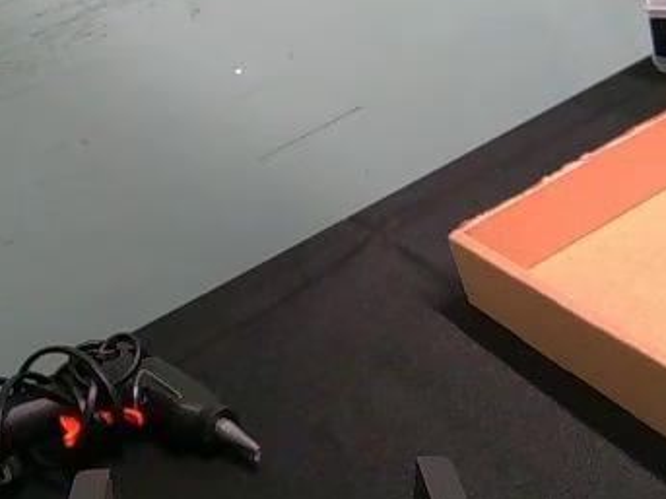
<question>If you stretched a string from point 410,222 straight to point 633,146, how long would it be?</question>
<answer>Roughly 12.5 cm.</answer>
<question>If you stretched a string from point 96,136 straight to point 197,249, how long would it be?</question>
<answer>Roughly 15.1 cm.</answer>
<question>If you stretched a string from point 391,492 straight to point 45,127, how long would it be?</question>
<answer>Roughly 47.9 cm.</answer>
<question>Find the depth of point 391,492.</question>
<answer>Maybe 29.7 cm.</answer>
<question>Point 465,59 closer than 140 cm to the lens?</question>
<answer>Yes</answer>
<question>In this picture, how far from the camera is point 633,146?</question>
<answer>The camera is 38.8 cm from point 633,146.</answer>
